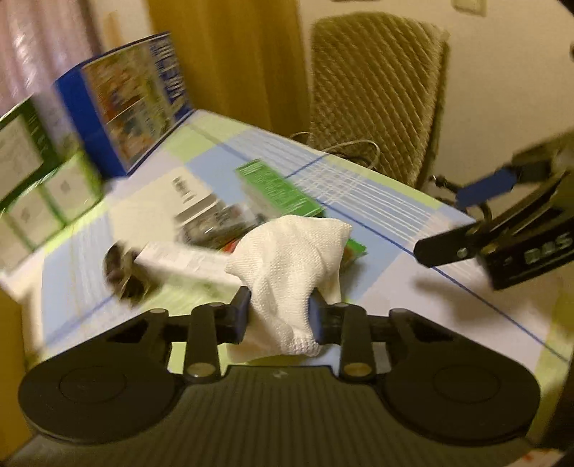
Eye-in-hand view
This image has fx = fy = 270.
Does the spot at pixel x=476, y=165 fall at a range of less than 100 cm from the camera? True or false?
True.
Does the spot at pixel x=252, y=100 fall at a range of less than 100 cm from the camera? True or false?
True.
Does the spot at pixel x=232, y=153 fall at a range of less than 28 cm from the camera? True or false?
False.
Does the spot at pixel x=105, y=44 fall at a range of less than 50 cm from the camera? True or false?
False.
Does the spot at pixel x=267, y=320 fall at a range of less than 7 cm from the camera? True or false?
False.
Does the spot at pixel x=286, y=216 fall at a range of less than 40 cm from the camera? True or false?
True.
